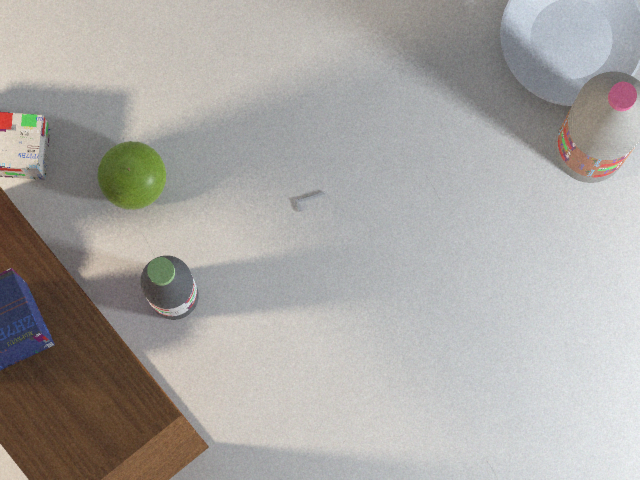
The bottle at (600, 128) — depth? No need to be exact. Don't use digits.
Answer: Two hundred fifty-four centimetres.
The plate at (569, 43) is how far from the camera? No need to be exact. Don't use digits.
Answer: Two hundred eighty-one centimetres.
For this image, determine the depth of the surface at (6, 126). No need to be exact. Don't use digits.
Answer: Two hundred seventy-two centimetres.
For this image, determine the depth of the surface at (479, 445). No need to be exact. Don't use digits.
Answer: Two hundred seventy-four centimetres.
In this picture, how far from the camera is the surface at (532, 46)? No need to be exact. Don't use digits.
Answer: Two hundred eighty-one centimetres.
